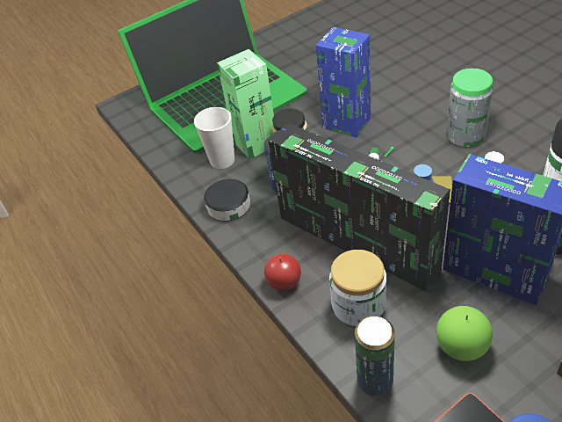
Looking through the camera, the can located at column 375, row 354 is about 0.85 m away.
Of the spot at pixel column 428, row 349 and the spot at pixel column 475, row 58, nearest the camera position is the spot at pixel column 428, row 349.
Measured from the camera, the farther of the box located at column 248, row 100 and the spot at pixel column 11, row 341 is the spot at pixel column 11, row 341.
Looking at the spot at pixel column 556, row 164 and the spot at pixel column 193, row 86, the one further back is the spot at pixel column 193, row 86.
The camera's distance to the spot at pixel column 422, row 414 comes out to 0.91 m.
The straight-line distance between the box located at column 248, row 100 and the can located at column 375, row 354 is 0.58 m.
